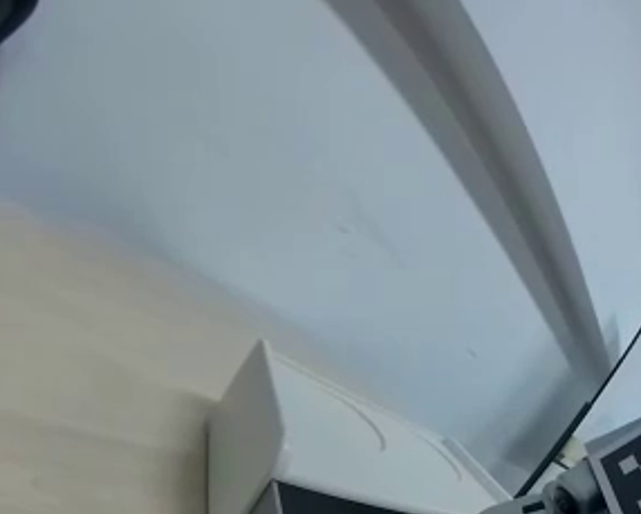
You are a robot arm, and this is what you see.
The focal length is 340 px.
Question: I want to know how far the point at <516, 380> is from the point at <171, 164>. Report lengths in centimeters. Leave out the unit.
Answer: 148.7

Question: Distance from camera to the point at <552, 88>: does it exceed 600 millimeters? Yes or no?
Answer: yes

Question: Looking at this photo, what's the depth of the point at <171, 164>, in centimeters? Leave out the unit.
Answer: 69.3

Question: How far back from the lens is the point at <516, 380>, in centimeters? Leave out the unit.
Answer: 128.4

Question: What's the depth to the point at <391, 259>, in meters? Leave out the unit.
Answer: 0.905

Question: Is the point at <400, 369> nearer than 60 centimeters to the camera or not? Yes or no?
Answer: no

